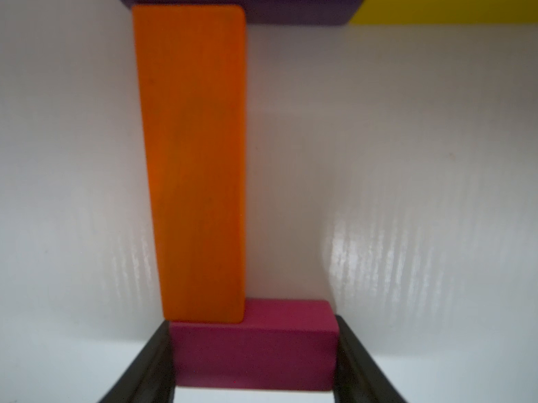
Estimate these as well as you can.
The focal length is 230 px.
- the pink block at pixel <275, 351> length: 5.8 cm
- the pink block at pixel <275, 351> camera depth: 8.2 cm
